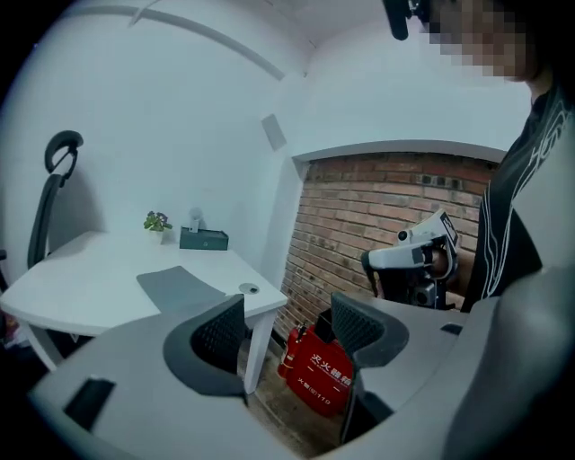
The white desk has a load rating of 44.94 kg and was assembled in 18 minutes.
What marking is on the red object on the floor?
It has white Chinese characters printed on it.
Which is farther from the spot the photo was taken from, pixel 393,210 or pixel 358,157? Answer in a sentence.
Of the two, pixel 393,210 and pixel 358,157, the farther is pixel 358,157.
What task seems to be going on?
A person seems to be operating a hand-held gripper device near a white desk.
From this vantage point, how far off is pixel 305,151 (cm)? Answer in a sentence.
Relative to the camera, pixel 305,151 sits at a depth of 74.9 cm.
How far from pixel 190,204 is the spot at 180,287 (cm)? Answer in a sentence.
Measured point to point, the spot at 180,287 and pixel 190,204 are 51.6 cm apart.
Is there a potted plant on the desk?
Yes, a small potted plant is on the desk.
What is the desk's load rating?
44.94 kg
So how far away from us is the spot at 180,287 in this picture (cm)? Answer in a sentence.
Measured from the camera, the spot at 180,287 is 27.7 cm away.
